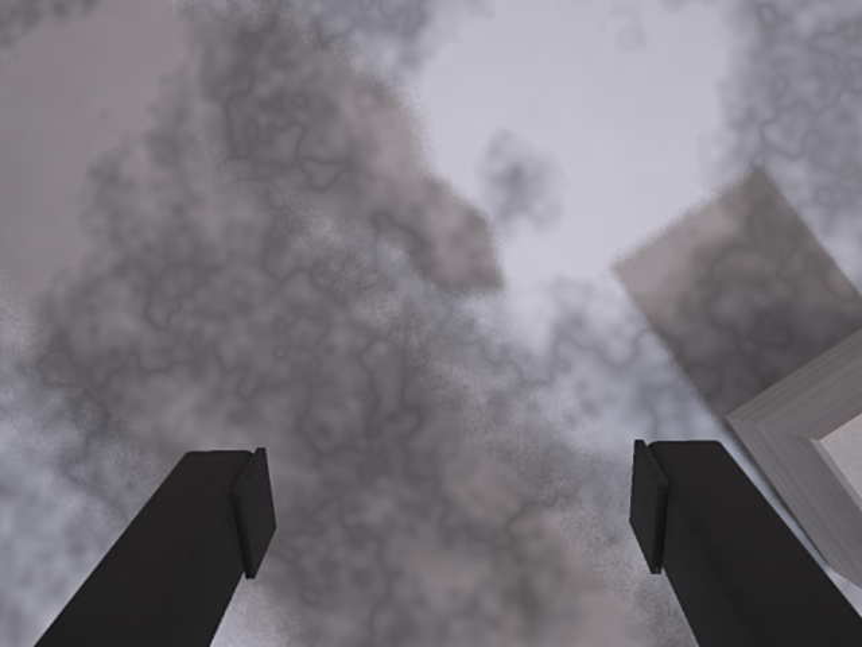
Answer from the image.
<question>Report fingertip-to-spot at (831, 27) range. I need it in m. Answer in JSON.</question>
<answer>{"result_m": 0.162}</answer>
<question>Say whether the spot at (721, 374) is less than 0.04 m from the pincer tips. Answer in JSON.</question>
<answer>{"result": false}</answer>
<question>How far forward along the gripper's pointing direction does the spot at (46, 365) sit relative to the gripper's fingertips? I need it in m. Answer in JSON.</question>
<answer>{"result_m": 0.070}</answer>
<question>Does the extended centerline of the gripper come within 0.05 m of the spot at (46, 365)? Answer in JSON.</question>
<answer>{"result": false}</answer>
